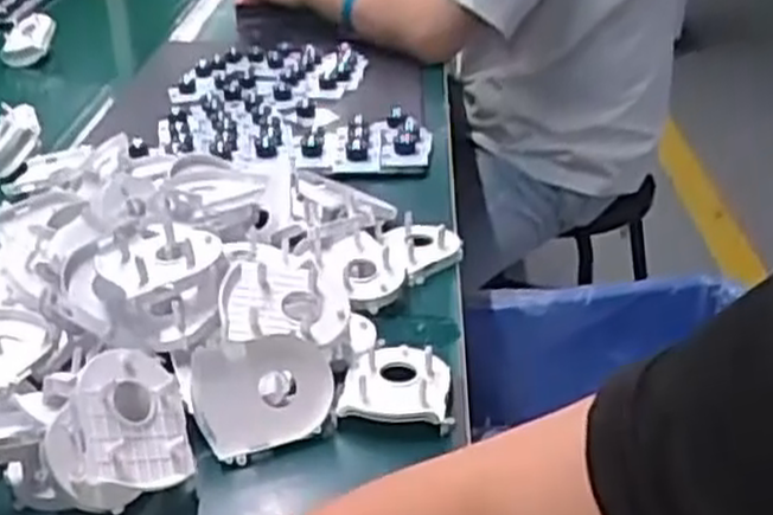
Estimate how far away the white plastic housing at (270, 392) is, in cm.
56.1
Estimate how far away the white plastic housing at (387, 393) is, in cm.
58.6
